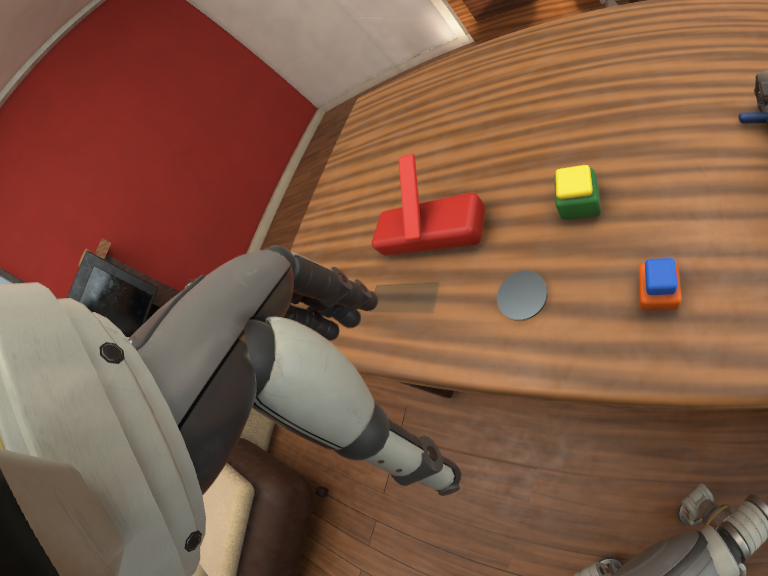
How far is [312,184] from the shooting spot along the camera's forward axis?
2.880m

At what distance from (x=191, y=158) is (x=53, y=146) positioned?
1246 millimetres

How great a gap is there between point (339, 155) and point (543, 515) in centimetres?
129.7

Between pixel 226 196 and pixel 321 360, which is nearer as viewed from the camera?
pixel 321 360

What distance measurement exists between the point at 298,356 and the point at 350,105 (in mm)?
3700

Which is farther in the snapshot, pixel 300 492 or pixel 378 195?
pixel 300 492

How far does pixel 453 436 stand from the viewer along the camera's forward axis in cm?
120.2

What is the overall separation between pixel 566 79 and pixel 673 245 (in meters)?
0.413

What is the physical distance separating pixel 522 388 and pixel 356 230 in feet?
1.565

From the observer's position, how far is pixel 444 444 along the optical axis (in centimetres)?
120.9

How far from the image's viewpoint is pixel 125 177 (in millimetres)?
2080

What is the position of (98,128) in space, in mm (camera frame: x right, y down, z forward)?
(-2246, -1255, 1848)

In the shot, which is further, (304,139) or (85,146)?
(304,139)

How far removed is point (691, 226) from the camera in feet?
0.991

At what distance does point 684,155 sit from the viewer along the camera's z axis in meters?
0.330

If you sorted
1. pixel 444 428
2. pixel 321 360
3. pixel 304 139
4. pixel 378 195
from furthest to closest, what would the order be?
pixel 304 139 > pixel 444 428 > pixel 378 195 > pixel 321 360

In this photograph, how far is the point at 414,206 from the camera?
1.718ft

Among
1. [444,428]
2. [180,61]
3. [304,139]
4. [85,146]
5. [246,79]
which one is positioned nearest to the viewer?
[444,428]

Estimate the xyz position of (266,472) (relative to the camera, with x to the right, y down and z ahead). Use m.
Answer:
(-0.496, 0.779, 1.257)

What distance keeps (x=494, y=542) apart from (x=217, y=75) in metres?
3.924

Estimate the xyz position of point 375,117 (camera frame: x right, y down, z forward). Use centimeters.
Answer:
(-2.5, -49.4, 91.7)

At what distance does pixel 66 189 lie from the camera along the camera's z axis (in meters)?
1.707

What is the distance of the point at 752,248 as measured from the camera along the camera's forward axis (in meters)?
0.236
